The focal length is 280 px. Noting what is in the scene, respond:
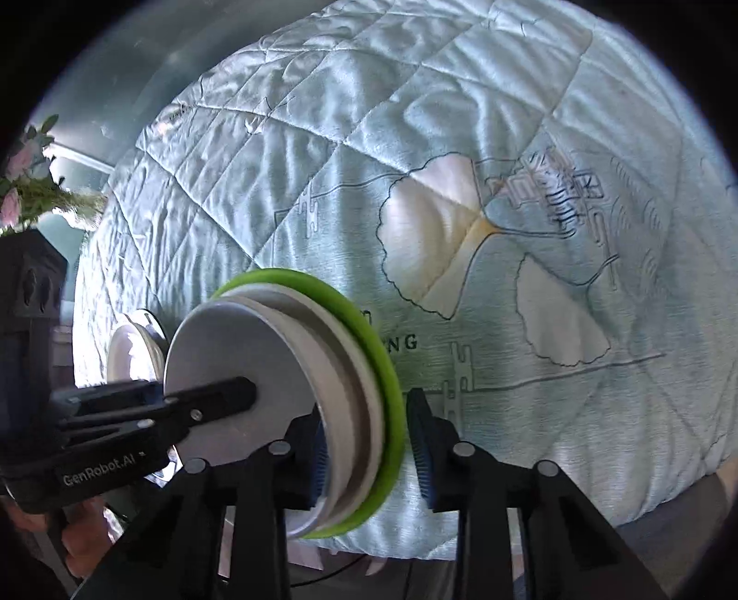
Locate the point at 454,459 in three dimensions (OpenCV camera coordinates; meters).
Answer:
(0.024, 0.041, 0.073)

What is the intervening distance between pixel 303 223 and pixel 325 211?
16 mm

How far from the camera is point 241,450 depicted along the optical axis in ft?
0.434

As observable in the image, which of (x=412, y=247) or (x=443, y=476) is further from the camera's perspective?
(x=412, y=247)

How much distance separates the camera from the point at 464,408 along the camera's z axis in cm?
12.7

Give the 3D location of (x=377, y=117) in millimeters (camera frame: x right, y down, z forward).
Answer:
(4, -138, 158)

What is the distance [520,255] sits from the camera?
0.124 meters

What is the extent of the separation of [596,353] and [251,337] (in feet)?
0.548

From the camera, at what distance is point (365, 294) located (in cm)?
15.0

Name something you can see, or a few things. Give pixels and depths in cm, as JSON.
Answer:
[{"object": "quilted cloth", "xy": [461, 139], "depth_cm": 13.7}, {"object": "white top dish", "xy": [222, 351], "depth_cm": 12.1}, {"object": "pale ginkgo leaves", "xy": [438, 240], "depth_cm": 13.8}]

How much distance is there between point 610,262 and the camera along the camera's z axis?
106 mm

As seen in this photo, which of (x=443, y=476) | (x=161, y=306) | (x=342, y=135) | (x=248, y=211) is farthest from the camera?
(x=161, y=306)

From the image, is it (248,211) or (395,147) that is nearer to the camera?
(395,147)

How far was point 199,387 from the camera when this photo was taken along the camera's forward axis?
0.380 ft

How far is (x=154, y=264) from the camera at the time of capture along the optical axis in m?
0.238

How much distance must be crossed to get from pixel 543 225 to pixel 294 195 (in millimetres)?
155

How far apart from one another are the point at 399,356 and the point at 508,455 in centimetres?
7.7

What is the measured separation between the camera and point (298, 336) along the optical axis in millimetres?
89
